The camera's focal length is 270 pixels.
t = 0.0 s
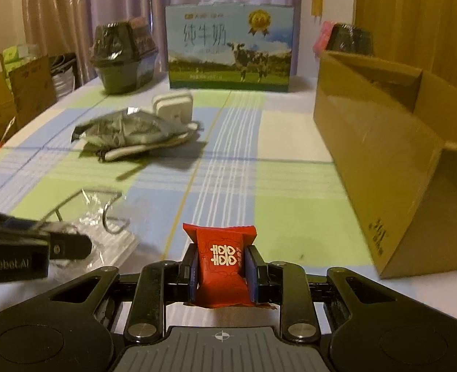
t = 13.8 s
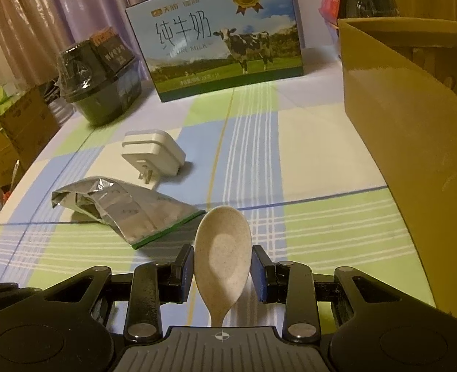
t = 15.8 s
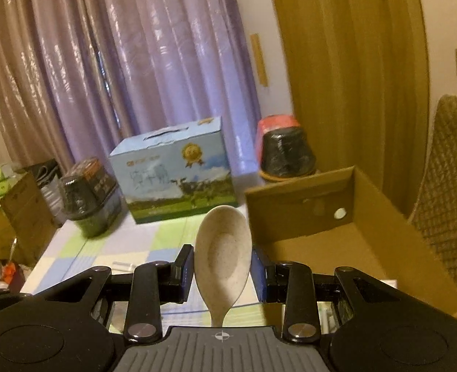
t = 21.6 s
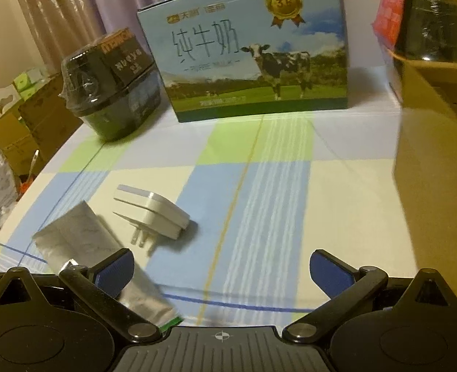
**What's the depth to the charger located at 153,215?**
About 9.2 inches.

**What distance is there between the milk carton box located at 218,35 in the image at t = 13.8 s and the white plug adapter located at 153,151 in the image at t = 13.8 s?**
About 9.9 inches.

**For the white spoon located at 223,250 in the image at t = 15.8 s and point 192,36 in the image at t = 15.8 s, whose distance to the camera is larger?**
Point 192,36 in the image at t = 15.8 s.

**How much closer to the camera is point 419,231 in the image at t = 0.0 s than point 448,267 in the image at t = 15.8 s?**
17.1 inches.

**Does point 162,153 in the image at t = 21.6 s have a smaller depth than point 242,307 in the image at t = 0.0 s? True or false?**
False.

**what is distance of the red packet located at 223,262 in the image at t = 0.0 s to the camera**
About 5.0 inches.

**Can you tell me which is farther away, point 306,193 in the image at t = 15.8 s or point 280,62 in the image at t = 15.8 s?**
Point 280,62 in the image at t = 15.8 s.

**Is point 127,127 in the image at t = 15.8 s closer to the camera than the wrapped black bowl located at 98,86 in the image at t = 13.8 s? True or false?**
False.

